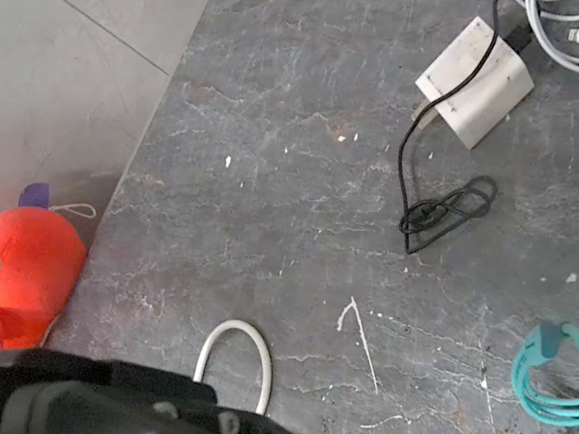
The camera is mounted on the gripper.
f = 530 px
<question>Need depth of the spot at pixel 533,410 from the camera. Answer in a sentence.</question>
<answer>The spot at pixel 533,410 has a depth from the camera of 0.27 meters.</answer>
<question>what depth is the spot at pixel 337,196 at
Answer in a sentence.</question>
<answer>Along the camera's viewing axis, the spot at pixel 337,196 is 0.42 meters out.</answer>
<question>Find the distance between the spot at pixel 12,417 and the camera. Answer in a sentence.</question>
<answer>The camera sees the spot at pixel 12,417 at a depth of 0.12 meters.</answer>
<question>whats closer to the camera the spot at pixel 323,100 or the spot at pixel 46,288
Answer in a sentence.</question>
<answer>Between the spot at pixel 323,100 and the spot at pixel 46,288, the one closer to the camera is the spot at pixel 323,100.</answer>
